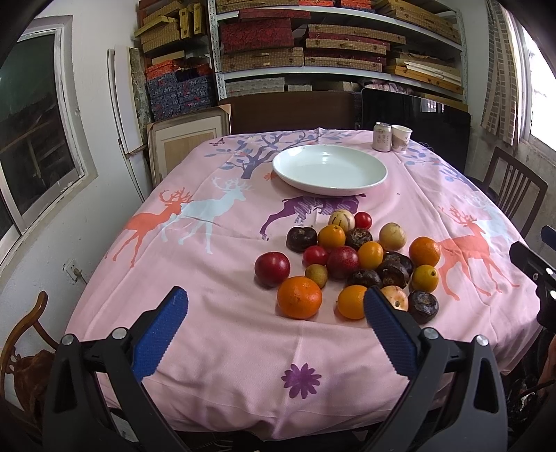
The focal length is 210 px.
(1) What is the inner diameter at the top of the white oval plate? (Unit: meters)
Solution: about 0.24 meters
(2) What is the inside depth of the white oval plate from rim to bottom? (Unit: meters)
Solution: about 0.03 meters
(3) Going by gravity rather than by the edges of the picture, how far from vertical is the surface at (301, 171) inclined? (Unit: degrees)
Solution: about 84°
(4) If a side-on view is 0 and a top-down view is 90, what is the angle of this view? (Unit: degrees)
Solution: about 37°
